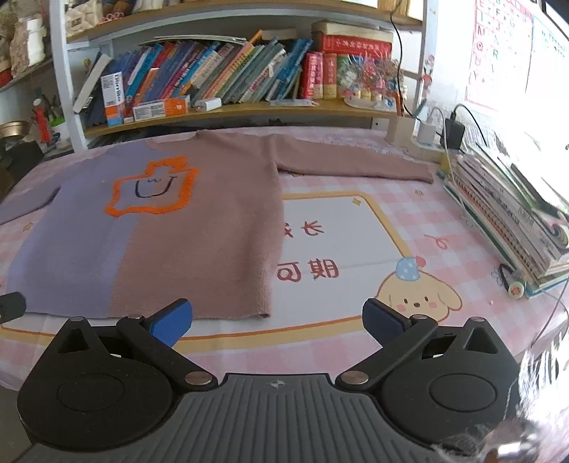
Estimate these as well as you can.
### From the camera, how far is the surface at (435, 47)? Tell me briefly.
About 45.5 cm.

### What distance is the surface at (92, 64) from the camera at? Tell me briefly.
Around 54.8 cm.

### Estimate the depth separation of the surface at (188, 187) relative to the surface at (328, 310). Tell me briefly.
About 14.0 cm further away.

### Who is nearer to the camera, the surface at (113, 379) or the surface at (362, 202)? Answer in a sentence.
That would be the surface at (113, 379).

